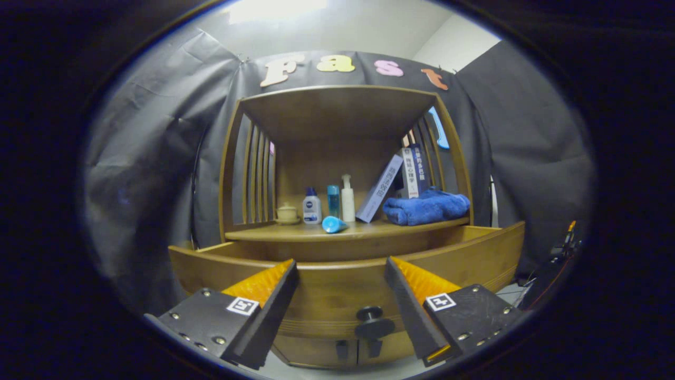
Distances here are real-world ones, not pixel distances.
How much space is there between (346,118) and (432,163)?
0.30 metres

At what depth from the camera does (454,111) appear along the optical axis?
719 mm

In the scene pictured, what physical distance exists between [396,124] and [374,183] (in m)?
0.26

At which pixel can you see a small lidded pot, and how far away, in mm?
[287,212], 525 mm

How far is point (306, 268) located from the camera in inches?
5.95

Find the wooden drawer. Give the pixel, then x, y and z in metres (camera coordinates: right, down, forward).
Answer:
[474, 258], at (0.169, 0.089, 0.156)

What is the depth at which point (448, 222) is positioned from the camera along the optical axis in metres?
0.29

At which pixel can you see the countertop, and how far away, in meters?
[369,230], 0.308 meters

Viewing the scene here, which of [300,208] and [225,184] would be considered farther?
[300,208]

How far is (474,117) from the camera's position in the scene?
709mm

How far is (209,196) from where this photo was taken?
0.56m

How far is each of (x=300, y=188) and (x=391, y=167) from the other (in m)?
0.34

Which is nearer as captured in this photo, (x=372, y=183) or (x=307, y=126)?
(x=307, y=126)

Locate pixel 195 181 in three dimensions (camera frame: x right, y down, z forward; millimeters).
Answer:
(-620, -74, 535)

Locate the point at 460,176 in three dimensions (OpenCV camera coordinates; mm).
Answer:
(266, -54, 316)

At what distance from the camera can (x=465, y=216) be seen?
0.29 metres

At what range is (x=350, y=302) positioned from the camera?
5.84 inches

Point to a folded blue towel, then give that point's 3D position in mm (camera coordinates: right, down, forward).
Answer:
(426, 207), at (161, 22, 298)

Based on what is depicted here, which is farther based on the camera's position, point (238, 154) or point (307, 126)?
point (238, 154)

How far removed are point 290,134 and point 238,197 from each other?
1.160ft

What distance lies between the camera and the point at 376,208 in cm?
46.7
